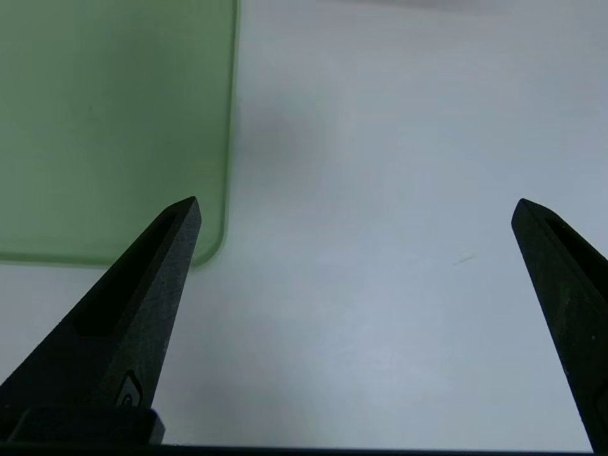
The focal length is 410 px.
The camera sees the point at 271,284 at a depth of 335 mm.
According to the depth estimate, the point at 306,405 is 339 mm from the camera.
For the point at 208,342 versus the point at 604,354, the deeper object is the point at 208,342.
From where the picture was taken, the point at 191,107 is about 328 mm away.
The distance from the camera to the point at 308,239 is 336 mm.
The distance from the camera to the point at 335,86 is 334 mm.
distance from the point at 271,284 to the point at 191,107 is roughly 155 mm
